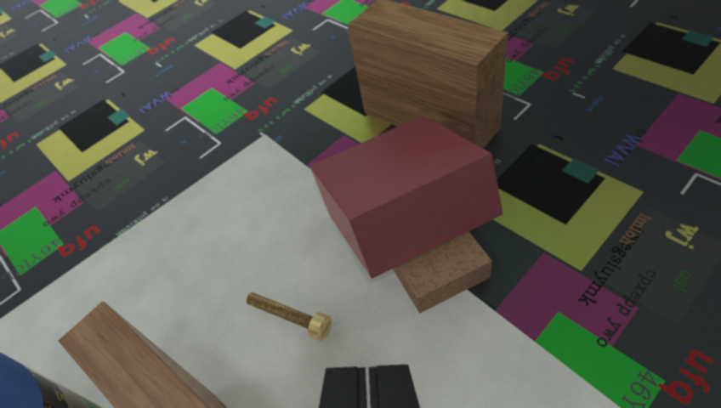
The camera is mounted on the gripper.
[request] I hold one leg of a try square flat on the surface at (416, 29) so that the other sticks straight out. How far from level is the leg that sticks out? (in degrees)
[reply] 90
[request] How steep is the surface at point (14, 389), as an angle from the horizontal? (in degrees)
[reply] 90
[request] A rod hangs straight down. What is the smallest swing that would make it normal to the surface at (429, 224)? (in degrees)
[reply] 69
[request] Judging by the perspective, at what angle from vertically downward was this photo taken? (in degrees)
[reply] 40
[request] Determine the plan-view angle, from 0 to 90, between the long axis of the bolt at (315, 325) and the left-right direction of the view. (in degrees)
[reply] 26
